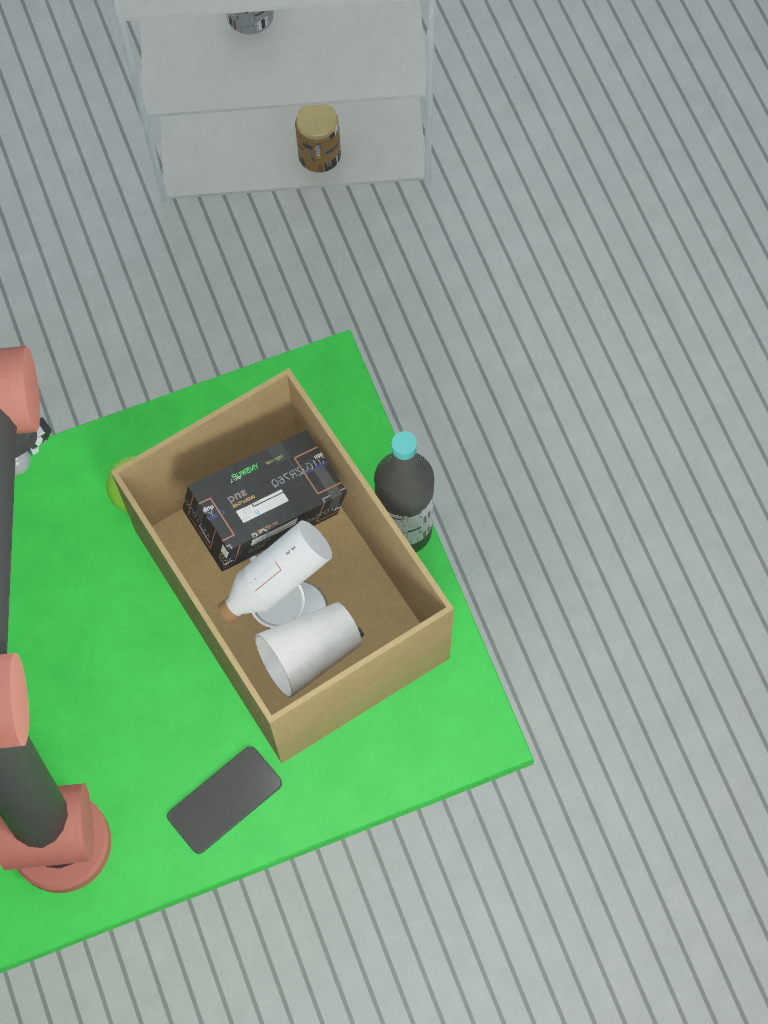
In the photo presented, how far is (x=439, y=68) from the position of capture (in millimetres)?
3616

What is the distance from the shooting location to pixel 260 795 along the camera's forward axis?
2.278 m

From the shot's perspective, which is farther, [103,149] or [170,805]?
[103,149]

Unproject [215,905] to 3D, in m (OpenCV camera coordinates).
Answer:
(-0.287, 0.671, 3.033)

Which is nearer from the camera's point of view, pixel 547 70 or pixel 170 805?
pixel 170 805

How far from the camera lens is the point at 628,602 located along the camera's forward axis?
3.215 meters

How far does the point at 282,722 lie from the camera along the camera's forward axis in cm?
212.6

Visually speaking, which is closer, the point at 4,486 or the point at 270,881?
the point at 4,486

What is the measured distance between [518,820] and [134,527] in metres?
1.032

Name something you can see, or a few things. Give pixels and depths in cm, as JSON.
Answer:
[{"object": "cup", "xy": [307, 647], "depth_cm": 217.8}, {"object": "bottle", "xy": [407, 489], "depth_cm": 220.3}]

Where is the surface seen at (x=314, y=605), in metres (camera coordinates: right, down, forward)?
(-0.091, 0.123, 2.335)

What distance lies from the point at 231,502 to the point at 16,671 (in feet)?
1.590

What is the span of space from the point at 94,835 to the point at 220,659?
270mm

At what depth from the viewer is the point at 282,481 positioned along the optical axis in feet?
7.351

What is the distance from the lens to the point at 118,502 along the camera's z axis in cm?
237.4

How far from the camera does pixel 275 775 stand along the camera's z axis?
2.287m

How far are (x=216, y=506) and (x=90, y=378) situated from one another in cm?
125.1

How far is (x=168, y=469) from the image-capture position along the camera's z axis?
2.287 metres
